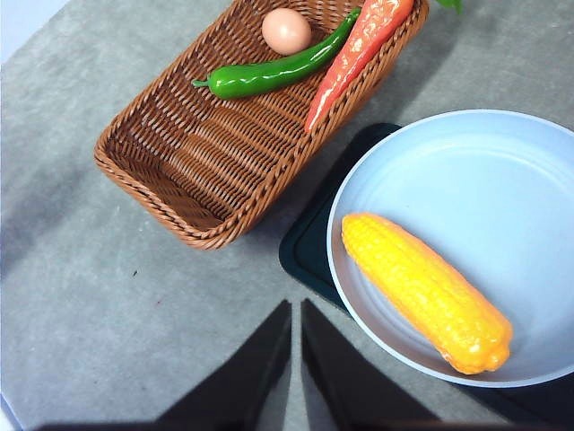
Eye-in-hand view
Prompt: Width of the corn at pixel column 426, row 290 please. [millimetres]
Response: It measures about 45 mm.

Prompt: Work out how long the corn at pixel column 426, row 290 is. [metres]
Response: 0.134 m.

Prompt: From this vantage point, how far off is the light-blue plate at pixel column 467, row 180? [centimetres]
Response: 31.3 cm from the camera.

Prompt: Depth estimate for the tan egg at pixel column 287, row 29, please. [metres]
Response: The depth is 0.396 m.

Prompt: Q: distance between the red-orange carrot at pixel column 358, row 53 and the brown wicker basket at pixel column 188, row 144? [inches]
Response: Somewhere around 7.6 in.

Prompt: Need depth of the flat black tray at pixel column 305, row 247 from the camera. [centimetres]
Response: Around 33.2 cm.

